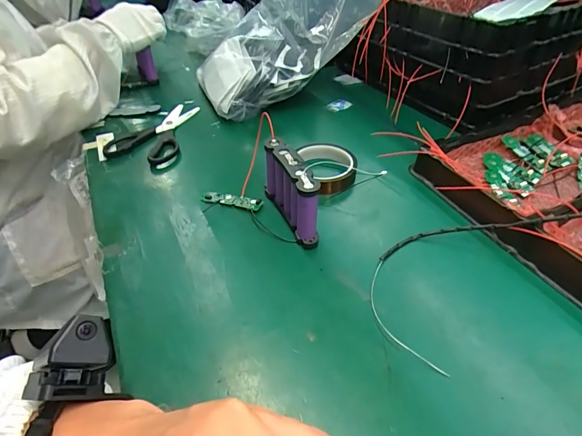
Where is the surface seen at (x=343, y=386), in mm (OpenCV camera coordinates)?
(42, 136, 299)

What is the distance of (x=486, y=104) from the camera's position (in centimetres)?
55.7

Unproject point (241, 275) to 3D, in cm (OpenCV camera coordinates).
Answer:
(-5.2, 6.1, 38.8)

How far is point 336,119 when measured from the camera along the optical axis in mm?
686

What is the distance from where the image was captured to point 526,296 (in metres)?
0.363

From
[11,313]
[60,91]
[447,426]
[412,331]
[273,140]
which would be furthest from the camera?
[11,313]

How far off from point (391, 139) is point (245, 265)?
0.294m

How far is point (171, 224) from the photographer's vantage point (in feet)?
1.476

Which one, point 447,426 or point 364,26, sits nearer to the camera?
point 447,426

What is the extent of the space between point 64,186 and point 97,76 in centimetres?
21.3

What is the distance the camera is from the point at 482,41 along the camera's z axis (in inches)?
19.79

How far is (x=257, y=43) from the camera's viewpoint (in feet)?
2.093

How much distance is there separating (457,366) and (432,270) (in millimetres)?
105

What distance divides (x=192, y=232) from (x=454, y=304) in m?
0.297

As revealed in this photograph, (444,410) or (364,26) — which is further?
(364,26)

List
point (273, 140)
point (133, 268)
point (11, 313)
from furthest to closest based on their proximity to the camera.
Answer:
point (11, 313) → point (273, 140) → point (133, 268)

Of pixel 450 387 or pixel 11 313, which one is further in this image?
pixel 11 313

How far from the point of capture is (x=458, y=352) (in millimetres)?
320

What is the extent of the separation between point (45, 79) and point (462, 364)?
64.4 cm

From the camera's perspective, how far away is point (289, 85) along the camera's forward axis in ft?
2.108

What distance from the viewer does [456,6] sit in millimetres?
617

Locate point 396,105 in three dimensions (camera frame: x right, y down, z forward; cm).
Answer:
(17.9, -19.1, 62.8)

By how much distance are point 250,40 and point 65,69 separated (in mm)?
298
